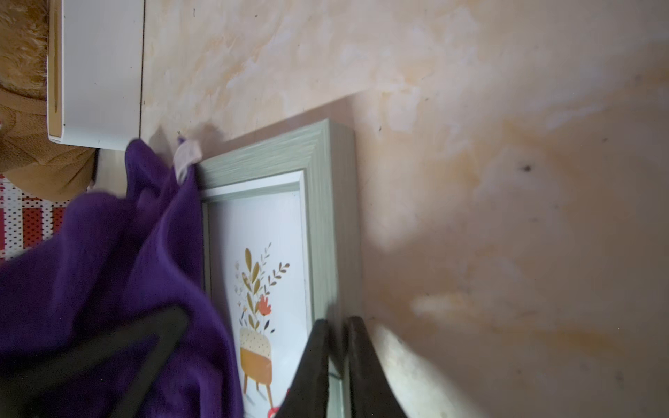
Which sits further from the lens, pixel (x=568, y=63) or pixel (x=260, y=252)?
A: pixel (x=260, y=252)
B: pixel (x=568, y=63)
A
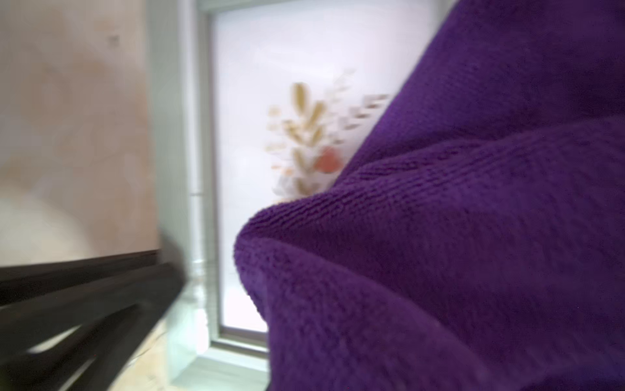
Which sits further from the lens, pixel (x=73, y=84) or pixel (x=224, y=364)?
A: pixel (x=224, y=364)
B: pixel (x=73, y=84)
B
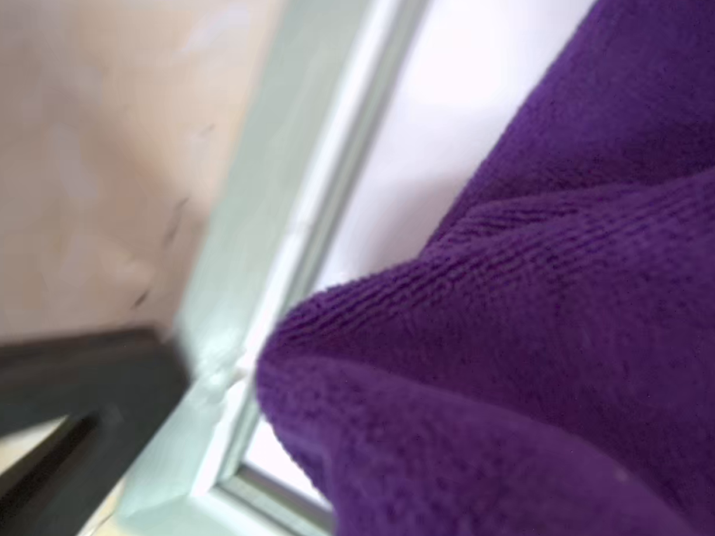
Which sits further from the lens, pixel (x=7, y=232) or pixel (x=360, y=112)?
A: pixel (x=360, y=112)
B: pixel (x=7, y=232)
B
